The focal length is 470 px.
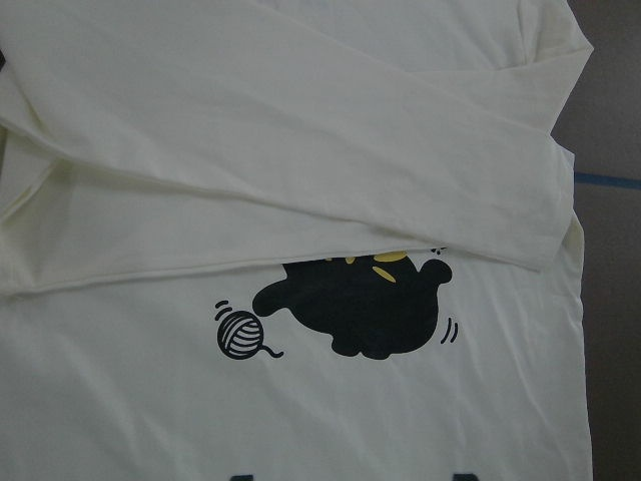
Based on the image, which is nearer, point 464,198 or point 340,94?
point 340,94

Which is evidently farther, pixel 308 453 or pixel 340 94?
pixel 340 94

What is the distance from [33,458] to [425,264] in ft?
0.940

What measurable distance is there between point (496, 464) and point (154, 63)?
397 millimetres

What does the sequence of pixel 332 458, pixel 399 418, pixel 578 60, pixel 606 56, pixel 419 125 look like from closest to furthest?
pixel 332 458
pixel 399 418
pixel 419 125
pixel 578 60
pixel 606 56

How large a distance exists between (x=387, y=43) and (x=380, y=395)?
275 millimetres

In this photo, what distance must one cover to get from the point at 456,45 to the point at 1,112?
1.132ft

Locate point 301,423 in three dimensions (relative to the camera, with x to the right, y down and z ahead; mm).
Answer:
(-13, 123, 317)

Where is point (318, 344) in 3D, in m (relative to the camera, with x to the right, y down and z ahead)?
(-0.001, 0.071, 0.328)

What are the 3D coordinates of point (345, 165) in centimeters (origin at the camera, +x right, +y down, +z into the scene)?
(1.8, -5.8, 34.6)

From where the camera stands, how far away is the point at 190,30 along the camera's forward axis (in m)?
0.310

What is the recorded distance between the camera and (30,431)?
0.256 metres

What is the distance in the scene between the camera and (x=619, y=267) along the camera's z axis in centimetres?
46.9

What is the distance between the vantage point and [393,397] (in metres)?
0.348

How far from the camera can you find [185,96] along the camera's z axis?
304 mm

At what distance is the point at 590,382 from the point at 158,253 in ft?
1.327

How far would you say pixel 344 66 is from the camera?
1.167 ft

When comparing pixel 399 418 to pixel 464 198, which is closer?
pixel 399 418

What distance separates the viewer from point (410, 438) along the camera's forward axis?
0.351m

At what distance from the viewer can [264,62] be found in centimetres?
33.0

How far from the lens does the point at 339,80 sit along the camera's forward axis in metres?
0.352

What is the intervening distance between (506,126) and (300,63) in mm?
192

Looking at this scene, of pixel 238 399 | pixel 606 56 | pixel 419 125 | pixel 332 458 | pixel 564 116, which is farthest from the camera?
pixel 606 56
